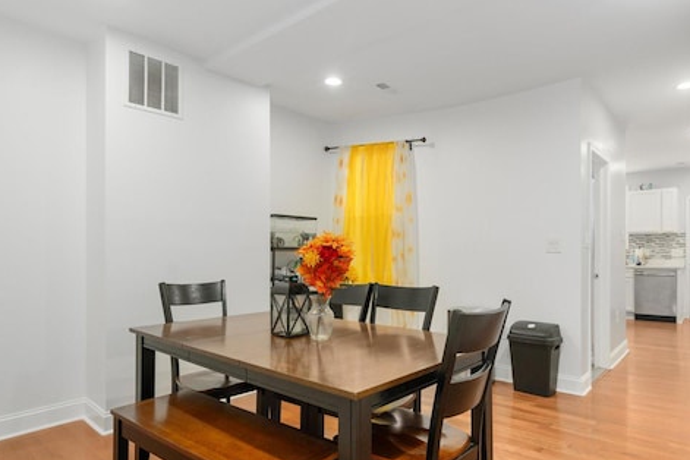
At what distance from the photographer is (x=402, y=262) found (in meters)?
4.68

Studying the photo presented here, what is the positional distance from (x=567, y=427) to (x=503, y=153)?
2.35 metres

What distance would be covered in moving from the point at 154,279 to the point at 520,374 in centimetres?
292

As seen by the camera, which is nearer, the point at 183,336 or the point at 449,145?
the point at 183,336

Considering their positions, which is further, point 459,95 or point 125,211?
point 459,95

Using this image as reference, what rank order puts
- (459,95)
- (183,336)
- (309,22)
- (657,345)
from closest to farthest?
(183,336) < (309,22) < (459,95) < (657,345)

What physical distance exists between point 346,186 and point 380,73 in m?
1.57

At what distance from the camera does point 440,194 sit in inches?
179

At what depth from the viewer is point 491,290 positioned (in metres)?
4.15

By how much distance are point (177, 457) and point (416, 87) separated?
3.33m

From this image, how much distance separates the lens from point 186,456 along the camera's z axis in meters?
1.67

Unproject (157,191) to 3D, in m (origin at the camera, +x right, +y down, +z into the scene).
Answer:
(-1.29, -0.26, 3.33)

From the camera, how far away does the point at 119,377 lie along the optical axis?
3111 mm

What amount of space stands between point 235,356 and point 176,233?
182 cm

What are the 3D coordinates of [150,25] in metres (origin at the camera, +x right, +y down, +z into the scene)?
(-1.23, -1.30, 3.11)

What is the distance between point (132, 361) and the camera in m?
3.16

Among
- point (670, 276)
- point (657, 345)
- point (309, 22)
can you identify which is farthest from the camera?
point (670, 276)

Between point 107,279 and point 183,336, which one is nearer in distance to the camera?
point 183,336

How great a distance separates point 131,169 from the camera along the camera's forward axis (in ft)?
10.5

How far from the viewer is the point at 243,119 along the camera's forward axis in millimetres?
3872

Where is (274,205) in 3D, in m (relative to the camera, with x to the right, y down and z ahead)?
(-0.70, -0.24, 4.75)

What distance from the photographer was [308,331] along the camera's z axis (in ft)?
7.40

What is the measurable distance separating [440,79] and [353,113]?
53.1 inches
